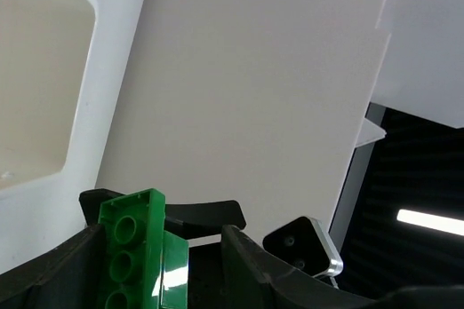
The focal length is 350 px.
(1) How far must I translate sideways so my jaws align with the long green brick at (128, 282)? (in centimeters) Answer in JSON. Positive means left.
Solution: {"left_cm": 1.5}
